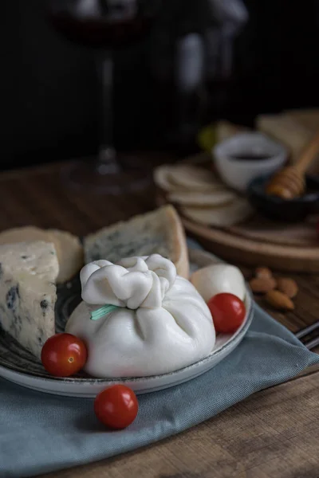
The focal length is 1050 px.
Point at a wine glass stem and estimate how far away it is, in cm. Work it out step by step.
Position in the image: (107, 115)
Edges: (105, 52), (107, 173)
Apparent size = sqrt((107 - 105)**2 + (173 - 52)**2) = 121 px
Real size ~ 10.6 cm
Depth = focal length * real size / apparent size = 1050 * 10.6 / 121 = 92.0 cm
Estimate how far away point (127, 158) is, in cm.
95.7
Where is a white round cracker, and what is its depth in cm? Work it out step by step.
Position in the image: (220, 213)
Edges: (184, 215), (253, 211)
Apparent size = sqrt((253 - 184)**2 + (215 - 211)**2) = 69 px
Real size ~ 5.1 cm
Depth = focal length * real size / apparent size = 1050 * 5.1 / 69 = 77.6 cm
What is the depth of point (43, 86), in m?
0.919
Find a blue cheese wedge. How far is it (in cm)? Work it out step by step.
Position in the image: (142, 239)
Edges: (84, 243), (184, 237)
Apparent size = sqrt((184 - 84)**2 + (243 - 237)**2) = 100 px
Real size ~ 6.6 cm
Depth = focal length * real size / apparent size = 1050 * 6.6 / 100 = 69.3 cm
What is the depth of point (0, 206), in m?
0.851
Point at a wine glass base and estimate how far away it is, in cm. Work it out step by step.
Position in the image: (106, 177)
Edges: (62, 176), (151, 178)
Apparent size = sqrt((151 - 62)**2 + (178 - 176)**2) = 89 px
Real size ~ 7.6 cm
Depth = focal length * real size / apparent size = 1050 * 7.6 / 89 = 89.7 cm
